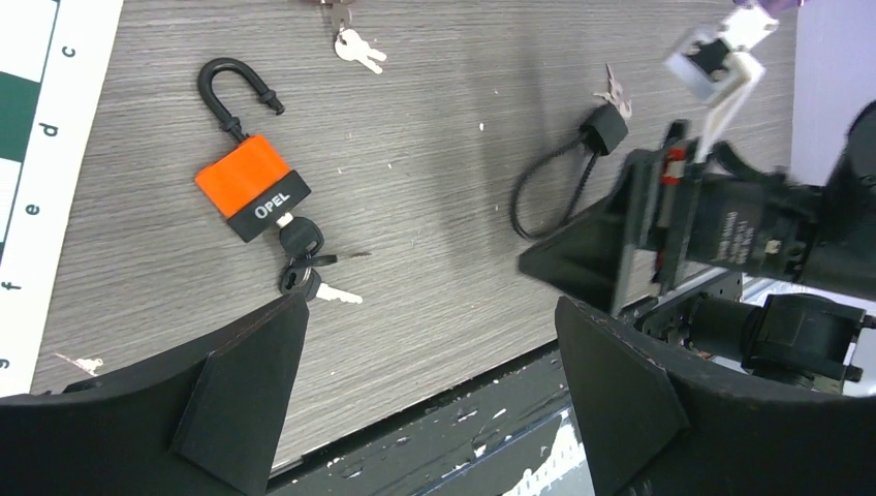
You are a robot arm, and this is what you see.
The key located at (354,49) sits 19.3 centimetres from the gripper's fingertips.
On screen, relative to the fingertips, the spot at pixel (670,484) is lower.
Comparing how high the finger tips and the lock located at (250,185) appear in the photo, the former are lower.
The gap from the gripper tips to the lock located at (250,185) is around 13.6 centimetres.
